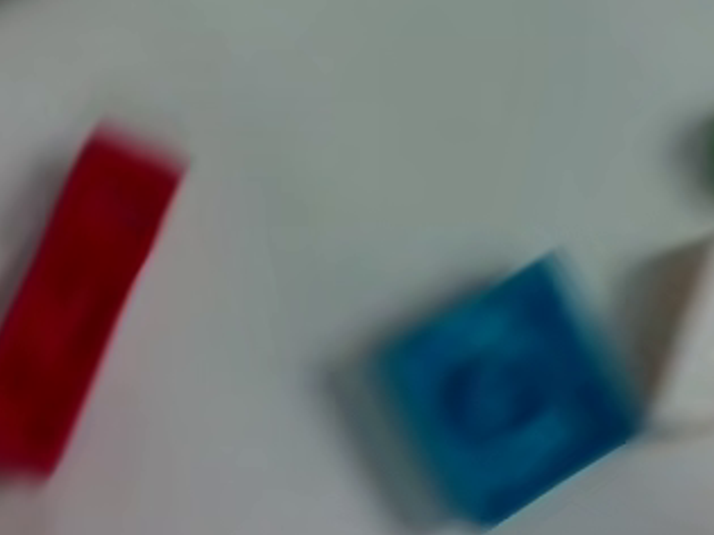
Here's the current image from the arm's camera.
depth check: point <619, 107> vs point <17, 431>, which is farther point <619, 107>
What's the camera depth reading for point <431, 71> in centimetres? Roughly is fine. Say it as you would aloud. twenty-three centimetres
Depth estimate for point <155, 75>, please. (in centimetres) Roughly is fine. Say it as you would aloud. twenty-two centimetres
Judge whether point <710, 202> lies more than 50 centimetres away from the camera. no
I want to know how far point <431, 71> is from point <619, 107>. (in centimetres) Roughly is fine. Say it as you would aloud. three centimetres
